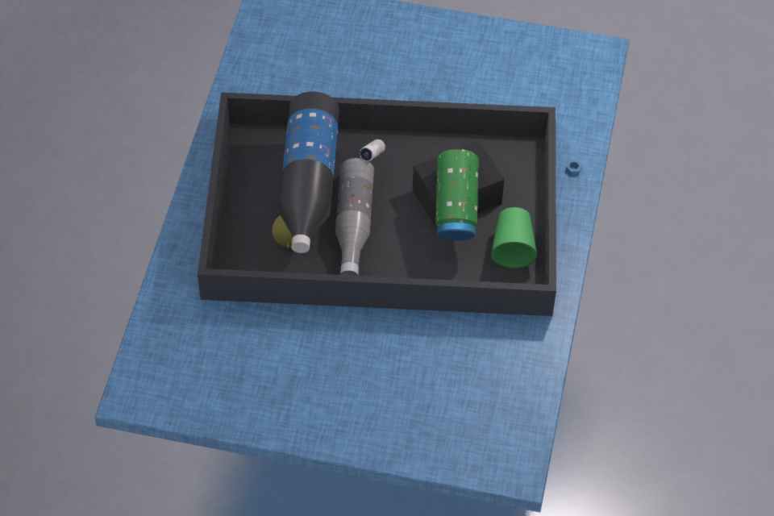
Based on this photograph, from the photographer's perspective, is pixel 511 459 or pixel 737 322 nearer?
pixel 511 459

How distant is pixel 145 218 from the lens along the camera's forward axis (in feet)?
13.576

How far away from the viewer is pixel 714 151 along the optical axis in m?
4.265

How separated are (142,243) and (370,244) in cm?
92.5

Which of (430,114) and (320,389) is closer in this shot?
(320,389)

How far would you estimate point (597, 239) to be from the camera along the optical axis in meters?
4.119

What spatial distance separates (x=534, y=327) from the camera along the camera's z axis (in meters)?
3.224

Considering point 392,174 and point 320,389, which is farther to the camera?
point 392,174

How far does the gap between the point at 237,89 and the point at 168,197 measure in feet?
2.306

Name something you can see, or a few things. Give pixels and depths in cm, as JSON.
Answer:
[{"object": "nut", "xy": [573, 164], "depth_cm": 342.3}]

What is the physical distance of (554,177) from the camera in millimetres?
3317

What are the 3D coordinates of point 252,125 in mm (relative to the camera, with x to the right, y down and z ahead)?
(-244, -241, 3470)

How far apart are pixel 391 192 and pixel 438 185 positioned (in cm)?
14.9

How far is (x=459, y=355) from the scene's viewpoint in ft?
10.467

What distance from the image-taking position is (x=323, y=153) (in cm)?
326.5

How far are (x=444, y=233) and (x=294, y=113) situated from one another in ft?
1.132

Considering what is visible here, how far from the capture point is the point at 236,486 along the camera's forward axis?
375.7 centimetres

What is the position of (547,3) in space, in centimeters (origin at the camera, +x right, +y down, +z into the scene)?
(37.9, -60.3, 452.2)
